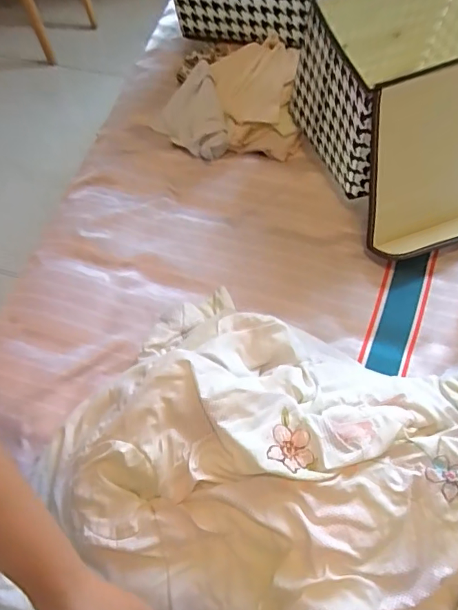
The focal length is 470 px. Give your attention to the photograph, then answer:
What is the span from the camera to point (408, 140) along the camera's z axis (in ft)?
2.19

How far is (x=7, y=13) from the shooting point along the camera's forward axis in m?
1.84

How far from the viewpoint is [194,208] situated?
778mm

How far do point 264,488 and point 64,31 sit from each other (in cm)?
178.6

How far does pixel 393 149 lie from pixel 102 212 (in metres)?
0.43

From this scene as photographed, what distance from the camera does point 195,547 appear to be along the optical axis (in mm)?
483

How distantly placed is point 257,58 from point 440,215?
0.38 meters

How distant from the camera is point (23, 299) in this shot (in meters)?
0.71

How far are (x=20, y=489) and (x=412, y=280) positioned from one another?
0.59m

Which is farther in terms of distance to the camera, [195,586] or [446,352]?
[446,352]

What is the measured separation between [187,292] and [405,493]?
399 mm

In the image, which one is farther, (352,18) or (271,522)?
(352,18)

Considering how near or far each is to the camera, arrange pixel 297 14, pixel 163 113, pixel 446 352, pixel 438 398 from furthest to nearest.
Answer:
pixel 163 113 → pixel 297 14 → pixel 446 352 → pixel 438 398

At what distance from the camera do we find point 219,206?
773 mm

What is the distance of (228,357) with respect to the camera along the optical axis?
0.57 meters

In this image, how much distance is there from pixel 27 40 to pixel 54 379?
5.159 feet

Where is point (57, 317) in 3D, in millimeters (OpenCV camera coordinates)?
(-248, 23, 690)

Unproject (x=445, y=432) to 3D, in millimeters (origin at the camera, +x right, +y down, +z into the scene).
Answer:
(246, 147, 520)

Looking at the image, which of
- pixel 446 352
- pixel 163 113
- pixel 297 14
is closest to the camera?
pixel 446 352

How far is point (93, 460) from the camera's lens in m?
0.52

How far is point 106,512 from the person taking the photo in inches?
19.64

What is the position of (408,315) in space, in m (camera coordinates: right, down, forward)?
(0.252, 0.020, 0.671)
